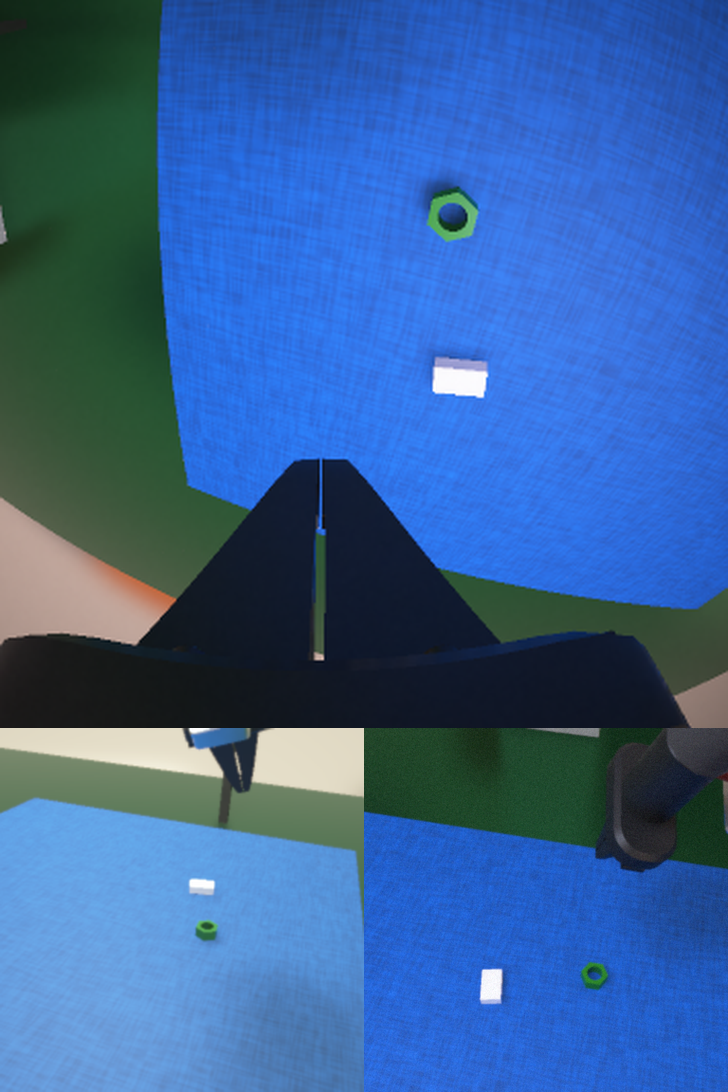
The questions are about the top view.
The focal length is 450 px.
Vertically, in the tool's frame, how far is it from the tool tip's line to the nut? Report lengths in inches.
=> up by 2.6 inches
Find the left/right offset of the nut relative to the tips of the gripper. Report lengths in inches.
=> right by 3.4 inches
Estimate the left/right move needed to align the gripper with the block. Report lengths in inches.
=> right by 4.5 inches
